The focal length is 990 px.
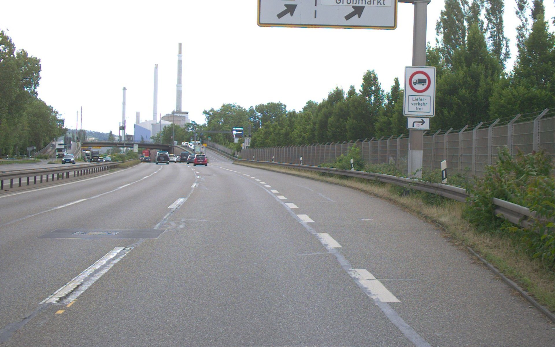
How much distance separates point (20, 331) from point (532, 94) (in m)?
27.3

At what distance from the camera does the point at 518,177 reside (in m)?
16.4

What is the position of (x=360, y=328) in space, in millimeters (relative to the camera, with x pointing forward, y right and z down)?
(8773, 747, 1389)

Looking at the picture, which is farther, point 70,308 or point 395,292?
point 395,292

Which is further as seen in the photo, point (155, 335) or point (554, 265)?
point (554, 265)

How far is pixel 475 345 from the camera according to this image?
7.92m

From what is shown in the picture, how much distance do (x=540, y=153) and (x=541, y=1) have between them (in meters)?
55.7

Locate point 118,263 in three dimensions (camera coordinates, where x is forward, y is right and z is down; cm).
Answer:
(1374, -218, 129)

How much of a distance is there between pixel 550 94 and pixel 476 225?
1569 cm

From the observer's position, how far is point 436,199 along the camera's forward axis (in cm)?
2706

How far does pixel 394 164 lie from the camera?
4109 cm

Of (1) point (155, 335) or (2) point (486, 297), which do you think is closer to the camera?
(1) point (155, 335)

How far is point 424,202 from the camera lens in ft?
93.4

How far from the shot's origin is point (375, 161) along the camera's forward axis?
4943 cm

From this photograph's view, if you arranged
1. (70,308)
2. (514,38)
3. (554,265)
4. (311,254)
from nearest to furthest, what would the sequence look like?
1. (70,308)
2. (554,265)
3. (311,254)
4. (514,38)

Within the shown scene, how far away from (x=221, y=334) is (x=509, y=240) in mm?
8489

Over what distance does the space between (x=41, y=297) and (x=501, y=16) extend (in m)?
66.4

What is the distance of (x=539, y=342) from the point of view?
8.08m

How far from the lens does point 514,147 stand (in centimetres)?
2102

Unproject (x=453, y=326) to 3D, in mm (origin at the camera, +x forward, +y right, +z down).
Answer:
(8784, 1580, 1381)

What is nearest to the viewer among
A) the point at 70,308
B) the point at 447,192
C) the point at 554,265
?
the point at 70,308

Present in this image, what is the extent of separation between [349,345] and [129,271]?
220 inches

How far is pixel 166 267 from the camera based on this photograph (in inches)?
525
